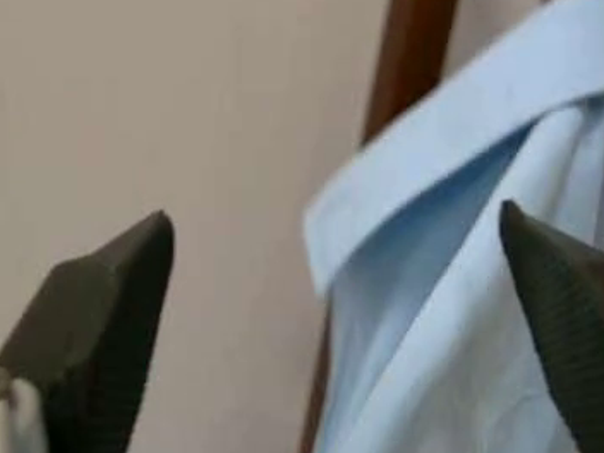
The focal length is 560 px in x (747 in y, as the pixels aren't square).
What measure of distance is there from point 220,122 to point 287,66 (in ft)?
0.22

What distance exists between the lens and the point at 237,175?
1.608 feet

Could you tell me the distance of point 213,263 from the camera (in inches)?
20.12

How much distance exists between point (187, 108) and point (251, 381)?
0.21 m

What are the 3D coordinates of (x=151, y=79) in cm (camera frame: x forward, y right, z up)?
(45.9, -12.4, 9.0)

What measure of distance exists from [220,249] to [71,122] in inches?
5.91

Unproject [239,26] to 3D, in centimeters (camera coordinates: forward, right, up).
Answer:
(45.5, -5.1, 12.1)

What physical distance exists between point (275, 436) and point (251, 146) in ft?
0.77

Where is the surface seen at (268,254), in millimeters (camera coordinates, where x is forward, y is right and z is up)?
(515, -31, -20)

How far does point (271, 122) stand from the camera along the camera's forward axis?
0.48 metres

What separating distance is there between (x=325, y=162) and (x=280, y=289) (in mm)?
101

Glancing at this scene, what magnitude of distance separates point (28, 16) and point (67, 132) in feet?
0.24

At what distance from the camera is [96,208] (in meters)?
0.48

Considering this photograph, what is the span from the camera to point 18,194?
47.2 cm

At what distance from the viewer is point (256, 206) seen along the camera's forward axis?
1.641 ft

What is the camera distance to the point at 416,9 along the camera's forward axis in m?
0.37

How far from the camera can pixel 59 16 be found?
1.435ft

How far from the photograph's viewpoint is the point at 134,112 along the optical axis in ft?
1.52
